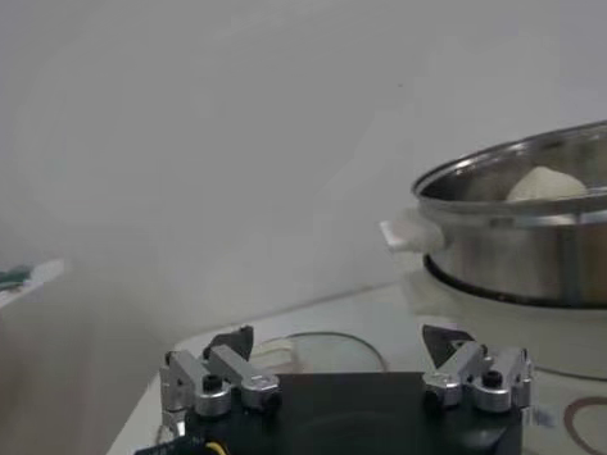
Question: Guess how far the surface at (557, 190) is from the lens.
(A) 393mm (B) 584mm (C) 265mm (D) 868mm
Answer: A

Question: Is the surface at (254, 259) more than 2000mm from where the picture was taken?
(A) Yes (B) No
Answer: B

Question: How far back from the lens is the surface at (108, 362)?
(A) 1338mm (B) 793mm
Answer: B

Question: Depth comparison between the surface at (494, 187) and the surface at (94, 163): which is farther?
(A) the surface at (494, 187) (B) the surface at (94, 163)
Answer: B

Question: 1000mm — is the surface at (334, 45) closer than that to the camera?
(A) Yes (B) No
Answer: A

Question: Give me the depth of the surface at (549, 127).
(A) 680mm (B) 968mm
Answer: A

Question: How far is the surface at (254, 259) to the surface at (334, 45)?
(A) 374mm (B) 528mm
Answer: A

